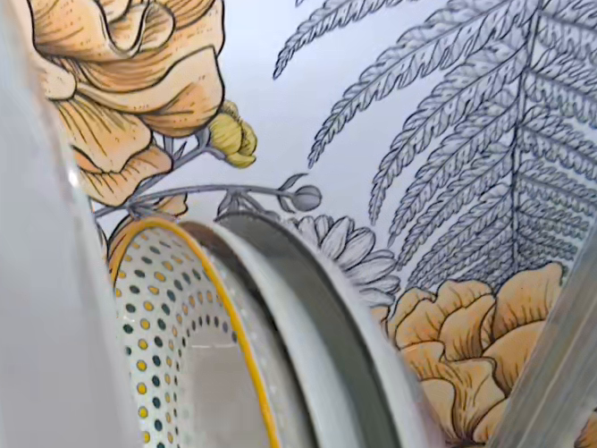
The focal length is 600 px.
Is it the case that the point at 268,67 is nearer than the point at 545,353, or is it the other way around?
the point at 268,67

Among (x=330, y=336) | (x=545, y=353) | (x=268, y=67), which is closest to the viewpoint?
(x=330, y=336)

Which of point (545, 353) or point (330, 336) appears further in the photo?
point (545, 353)

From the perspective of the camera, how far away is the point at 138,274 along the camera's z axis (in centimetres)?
29.9

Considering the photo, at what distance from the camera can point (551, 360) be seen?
1.811 feet

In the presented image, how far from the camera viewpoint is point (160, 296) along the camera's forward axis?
299 mm

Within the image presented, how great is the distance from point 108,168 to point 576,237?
352 mm

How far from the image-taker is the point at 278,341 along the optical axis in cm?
20.7

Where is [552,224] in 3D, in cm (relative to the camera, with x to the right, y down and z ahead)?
(17.4, 0.3, 51.3)

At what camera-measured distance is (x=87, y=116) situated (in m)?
0.400

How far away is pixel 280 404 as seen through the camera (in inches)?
7.37

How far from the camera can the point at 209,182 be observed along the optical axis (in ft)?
1.448

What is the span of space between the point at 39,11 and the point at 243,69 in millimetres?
138

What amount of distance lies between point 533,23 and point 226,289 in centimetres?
31.4

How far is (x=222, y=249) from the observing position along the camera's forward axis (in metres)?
0.225

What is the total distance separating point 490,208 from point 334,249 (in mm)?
112

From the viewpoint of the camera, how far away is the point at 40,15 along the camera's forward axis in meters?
0.364

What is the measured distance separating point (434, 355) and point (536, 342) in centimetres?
7.9

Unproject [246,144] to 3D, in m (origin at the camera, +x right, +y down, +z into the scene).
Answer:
(-0.041, -0.051, 0.434)

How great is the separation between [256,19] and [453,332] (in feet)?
0.979

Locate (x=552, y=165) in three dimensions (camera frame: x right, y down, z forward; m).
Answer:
(0.165, -0.036, 0.489)

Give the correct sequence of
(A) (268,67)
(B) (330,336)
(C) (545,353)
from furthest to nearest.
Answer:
(C) (545,353)
(A) (268,67)
(B) (330,336)
